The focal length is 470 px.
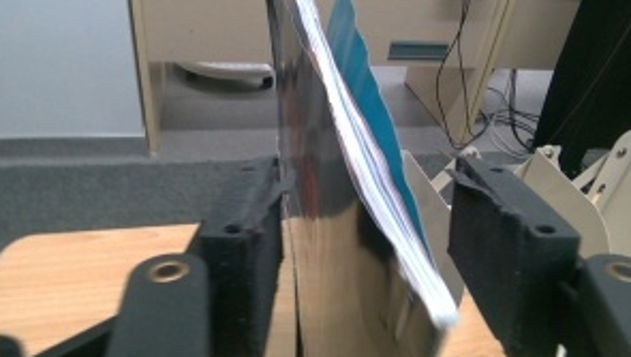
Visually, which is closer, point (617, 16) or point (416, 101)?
point (617, 16)

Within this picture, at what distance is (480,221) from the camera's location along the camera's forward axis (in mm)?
89

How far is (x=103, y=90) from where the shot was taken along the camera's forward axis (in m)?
1.440

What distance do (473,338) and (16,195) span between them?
1.429 meters

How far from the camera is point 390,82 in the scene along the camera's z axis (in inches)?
88.40

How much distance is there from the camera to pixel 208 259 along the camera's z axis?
7.3cm

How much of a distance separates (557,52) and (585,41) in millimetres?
330

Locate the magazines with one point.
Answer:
[326, 125]

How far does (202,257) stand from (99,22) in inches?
56.94

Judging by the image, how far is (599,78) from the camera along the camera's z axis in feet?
4.458

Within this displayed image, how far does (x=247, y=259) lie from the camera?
0.073m

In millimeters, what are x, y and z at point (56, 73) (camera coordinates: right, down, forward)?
(-772, -313, 1377)

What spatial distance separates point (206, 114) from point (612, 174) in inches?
65.01

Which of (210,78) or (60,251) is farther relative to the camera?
(210,78)

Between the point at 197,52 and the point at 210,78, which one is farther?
the point at 210,78

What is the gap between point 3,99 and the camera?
4.579 feet

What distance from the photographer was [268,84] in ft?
6.876

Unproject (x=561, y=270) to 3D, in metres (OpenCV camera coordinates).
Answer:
(0.039, 0.015, 0.074)
